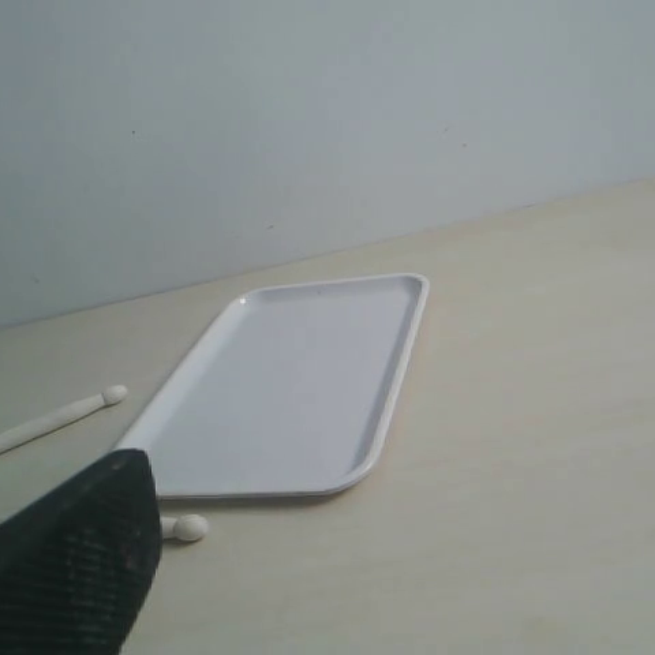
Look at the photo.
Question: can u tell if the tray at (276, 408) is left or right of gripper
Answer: left

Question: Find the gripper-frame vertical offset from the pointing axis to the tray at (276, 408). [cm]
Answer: down 16.9

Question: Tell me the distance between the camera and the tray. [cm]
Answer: 48.7

